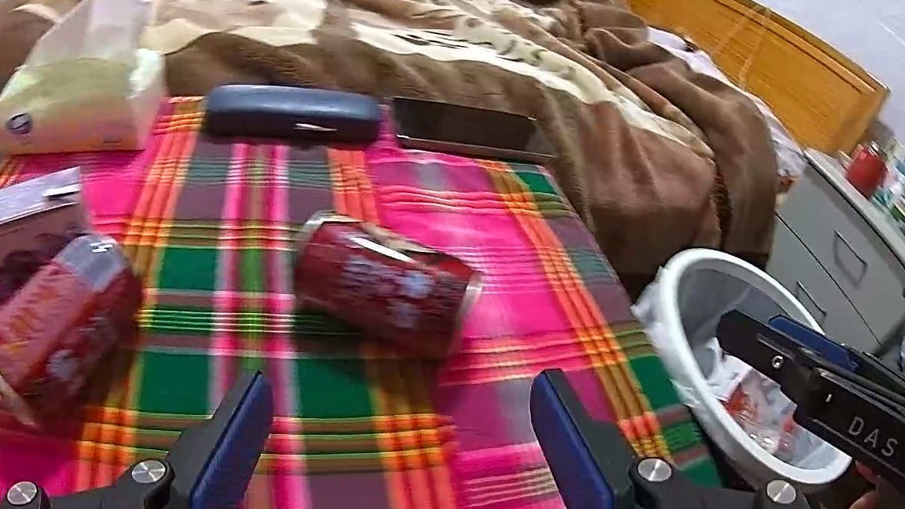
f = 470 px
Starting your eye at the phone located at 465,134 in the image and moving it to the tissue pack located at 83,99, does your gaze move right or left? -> Left
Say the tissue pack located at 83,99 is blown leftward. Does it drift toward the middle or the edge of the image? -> The edge
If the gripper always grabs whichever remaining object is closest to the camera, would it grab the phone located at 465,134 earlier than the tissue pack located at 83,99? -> No
